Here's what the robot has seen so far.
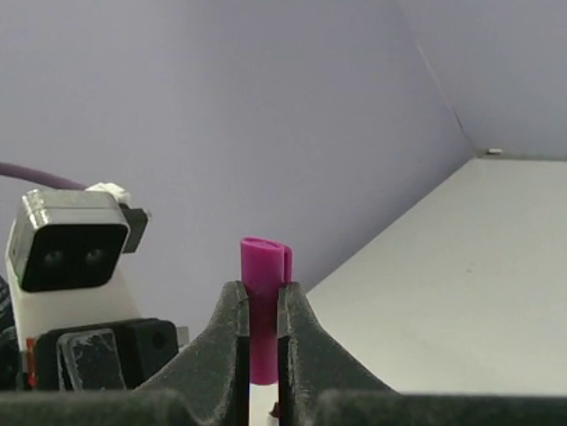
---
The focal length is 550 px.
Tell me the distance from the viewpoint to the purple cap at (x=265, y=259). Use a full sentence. Along the camera's viewing axis, the purple cap at (x=265, y=259) is 13.9 centimetres out.
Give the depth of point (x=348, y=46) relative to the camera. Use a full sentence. Point (x=348, y=46) is at a depth of 83.5 centimetres.
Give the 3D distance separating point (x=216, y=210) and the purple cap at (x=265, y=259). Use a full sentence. In the real scene, point (x=216, y=210) and the purple cap at (x=265, y=259) are separated by 66.7 centimetres, point to point.
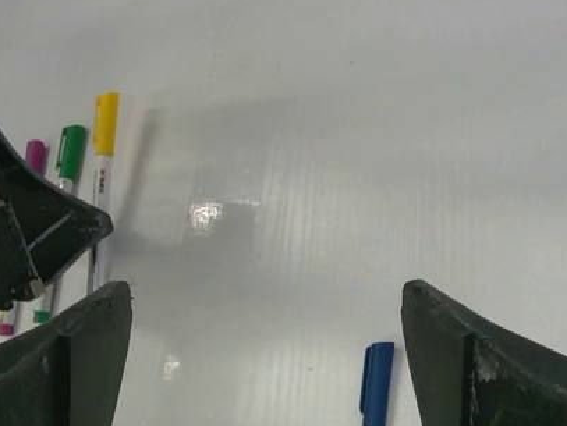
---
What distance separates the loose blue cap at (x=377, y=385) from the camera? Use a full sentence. The range from the camera to the loose blue cap at (x=377, y=385) is 25.6 centimetres.
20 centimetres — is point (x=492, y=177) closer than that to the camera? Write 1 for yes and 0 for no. 0
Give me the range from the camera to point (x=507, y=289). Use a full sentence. In camera coordinates, point (x=507, y=289) has a depth of 25.6 centimetres.
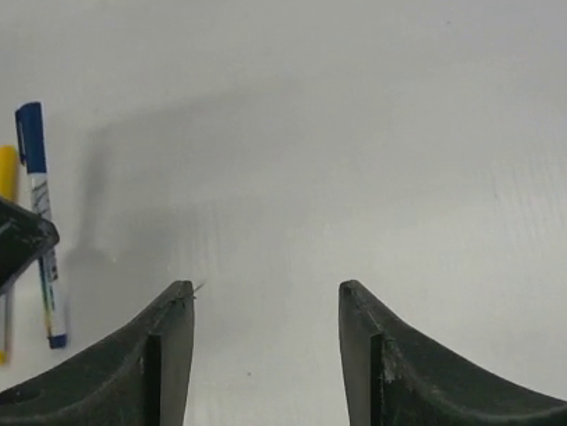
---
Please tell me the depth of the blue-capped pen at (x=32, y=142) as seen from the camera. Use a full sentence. The depth of the blue-capped pen at (x=32, y=142) is 30.5 centimetres.
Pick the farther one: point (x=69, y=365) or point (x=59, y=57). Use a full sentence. Comparing point (x=59, y=57) and point (x=69, y=365), the more distant object is point (x=59, y=57).
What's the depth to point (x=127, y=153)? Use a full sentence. The camera is separated from point (x=127, y=153) by 34.2 centimetres.
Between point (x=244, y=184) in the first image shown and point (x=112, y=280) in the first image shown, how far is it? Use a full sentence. In the real scene, point (x=112, y=280) in the first image shown and point (x=244, y=184) in the first image shown are separated by 55.5 centimetres, point to point.
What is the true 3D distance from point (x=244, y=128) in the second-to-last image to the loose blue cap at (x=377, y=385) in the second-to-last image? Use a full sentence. The actual distance between point (x=244, y=128) in the second-to-last image and the loose blue cap at (x=377, y=385) in the second-to-last image is close to 17.2 centimetres.
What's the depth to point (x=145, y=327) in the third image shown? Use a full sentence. Point (x=145, y=327) in the third image shown lies at roughly 10.5 centimetres from the camera.
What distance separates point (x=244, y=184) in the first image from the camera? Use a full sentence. Seen from the camera, point (x=244, y=184) in the first image lies at a depth of 80.8 centimetres.
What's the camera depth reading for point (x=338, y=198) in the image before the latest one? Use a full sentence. The range from the camera to point (x=338, y=198) in the image before the latest one is 30.3 centimetres.
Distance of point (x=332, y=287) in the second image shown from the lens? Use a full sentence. The distance between the lens and point (x=332, y=287) in the second image shown is 28.8 centimetres.
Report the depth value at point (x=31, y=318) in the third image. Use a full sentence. Measured from the camera, point (x=31, y=318) in the third image is 31.2 centimetres away.
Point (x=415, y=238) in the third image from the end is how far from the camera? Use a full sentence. The range from the camera to point (x=415, y=238) in the third image from the end is 77.6 centimetres.
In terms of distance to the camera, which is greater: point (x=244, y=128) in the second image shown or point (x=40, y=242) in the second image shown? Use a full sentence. Of point (x=244, y=128) in the second image shown and point (x=40, y=242) in the second image shown, the one sitting further away is point (x=244, y=128) in the second image shown.
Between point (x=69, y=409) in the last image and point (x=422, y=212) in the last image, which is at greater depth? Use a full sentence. Comparing point (x=69, y=409) in the last image with point (x=422, y=212) in the last image, the object at greater depth is point (x=422, y=212) in the last image.
